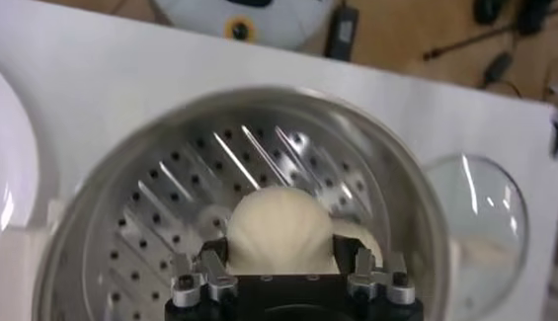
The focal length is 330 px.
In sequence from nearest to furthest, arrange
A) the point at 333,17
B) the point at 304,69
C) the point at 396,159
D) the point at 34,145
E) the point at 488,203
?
the point at 396,159
the point at 34,145
the point at 304,69
the point at 488,203
the point at 333,17

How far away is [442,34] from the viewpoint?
137.0cm

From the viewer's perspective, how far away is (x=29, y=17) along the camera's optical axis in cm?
35.5

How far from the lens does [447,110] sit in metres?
0.521

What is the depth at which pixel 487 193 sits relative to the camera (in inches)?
21.53

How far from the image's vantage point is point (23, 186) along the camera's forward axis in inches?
13.54

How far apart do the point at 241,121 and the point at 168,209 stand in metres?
0.096

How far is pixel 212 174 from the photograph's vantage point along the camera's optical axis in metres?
0.276

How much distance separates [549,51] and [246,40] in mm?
1471

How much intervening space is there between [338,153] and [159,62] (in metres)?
0.249

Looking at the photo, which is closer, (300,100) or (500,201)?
(300,100)

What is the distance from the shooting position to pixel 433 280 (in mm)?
268

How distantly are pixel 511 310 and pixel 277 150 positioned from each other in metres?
0.580

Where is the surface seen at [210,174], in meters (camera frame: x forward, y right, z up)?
(0.275, -0.058, -0.012)

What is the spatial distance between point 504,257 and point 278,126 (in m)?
0.424

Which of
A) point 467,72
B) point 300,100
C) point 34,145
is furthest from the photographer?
point 467,72

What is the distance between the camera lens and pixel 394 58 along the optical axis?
1.312 m

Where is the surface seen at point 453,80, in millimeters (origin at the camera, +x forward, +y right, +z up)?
(1397, 734, 335)

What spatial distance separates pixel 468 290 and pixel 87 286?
561 millimetres

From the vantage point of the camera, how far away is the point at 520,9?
4.851ft

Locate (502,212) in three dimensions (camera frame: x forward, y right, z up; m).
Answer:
(0.557, 0.377, -0.089)

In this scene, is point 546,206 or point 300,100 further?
point 546,206

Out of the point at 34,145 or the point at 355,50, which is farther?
the point at 355,50
